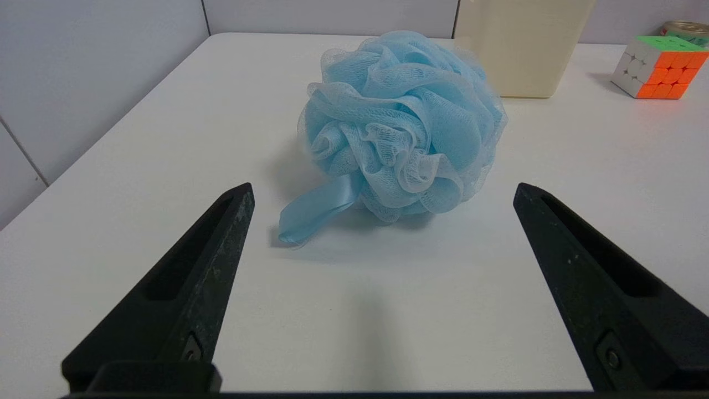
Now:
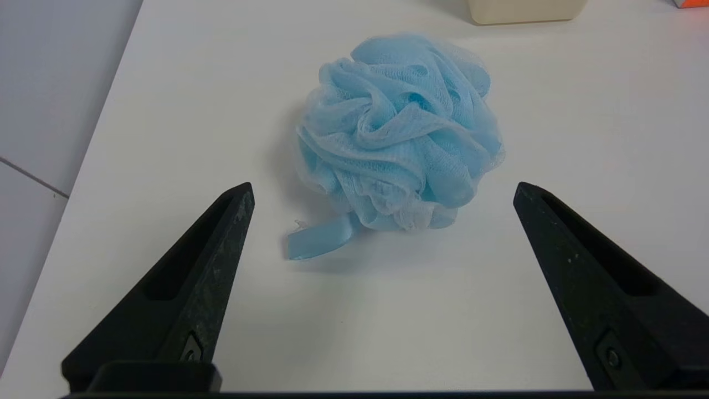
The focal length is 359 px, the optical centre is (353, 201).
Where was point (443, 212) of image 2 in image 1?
[448, 174]
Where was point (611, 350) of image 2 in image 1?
on the gripper
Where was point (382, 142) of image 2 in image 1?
[390, 87]
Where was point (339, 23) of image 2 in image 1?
hidden
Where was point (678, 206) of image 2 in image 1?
[686, 227]
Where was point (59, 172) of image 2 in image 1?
[53, 160]
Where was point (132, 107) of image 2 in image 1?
[144, 126]
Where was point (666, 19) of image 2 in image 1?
[625, 104]
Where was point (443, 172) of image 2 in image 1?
[449, 120]
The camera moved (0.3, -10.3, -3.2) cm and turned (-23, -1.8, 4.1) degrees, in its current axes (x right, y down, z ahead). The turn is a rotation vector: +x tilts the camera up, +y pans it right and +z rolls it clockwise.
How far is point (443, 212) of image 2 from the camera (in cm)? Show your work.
In image 1: (448, 174)
Lens distortion: small
Corrected for the turn = (448, 174) rotated by (23, 1.8, -4.1) degrees = (465, 6)
Shift in y = 6 - 212 = -206 px
Pixels from centre = 6 - 201 = -195 px
Depth = (focal length · move down - pixels from centre · move ahead) / shift = (359 · (-10.3) - (-195) · (-3.2)) / (-206) = (-3697.7 - 624) / (-206) = -4321.7 / (-206) = 21.0 cm
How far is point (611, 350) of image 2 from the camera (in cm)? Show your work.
In image 1: it moves with the camera, so can't triangulate
Depth by eye ≈ 7.8 cm
